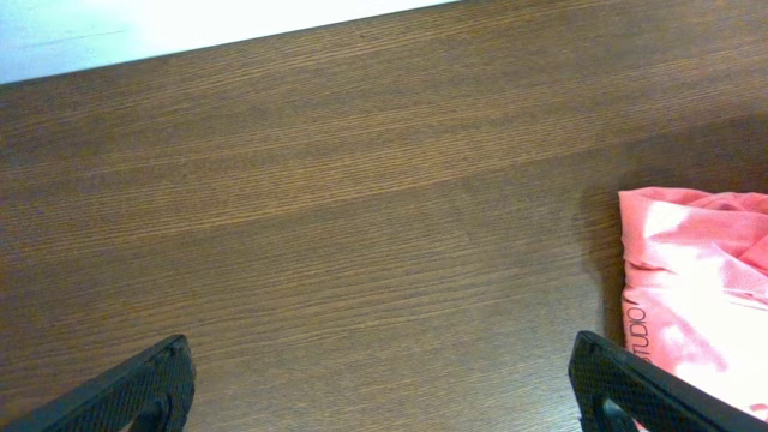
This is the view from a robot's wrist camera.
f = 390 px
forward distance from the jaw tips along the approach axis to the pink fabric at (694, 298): 0.149 metres
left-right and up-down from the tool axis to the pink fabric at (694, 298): right: 0.218 metres, down: 0.100 metres
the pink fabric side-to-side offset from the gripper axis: right: 0.218 metres
